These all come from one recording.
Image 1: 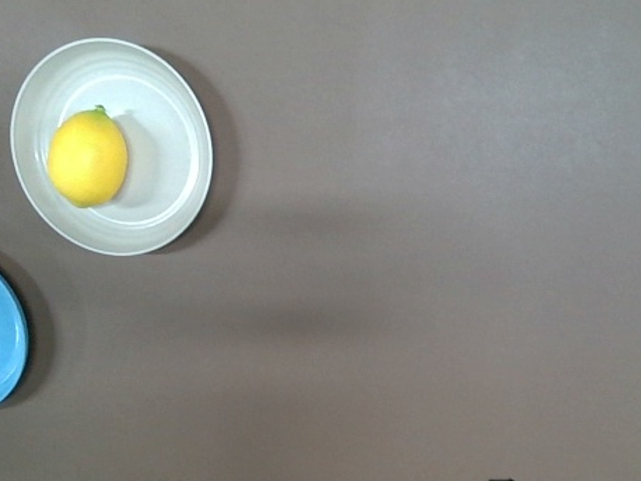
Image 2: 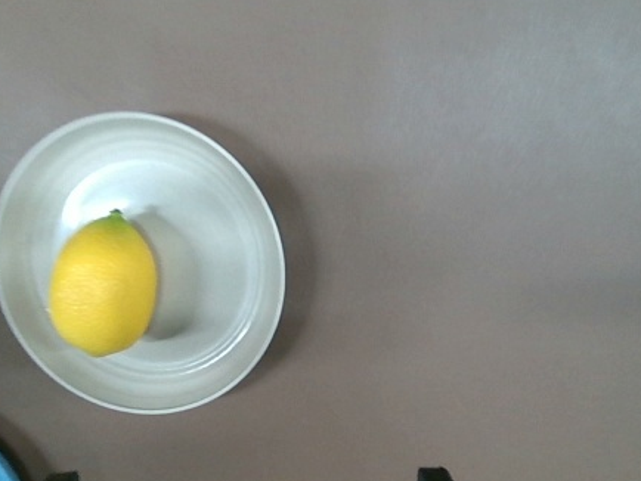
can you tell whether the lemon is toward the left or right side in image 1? left
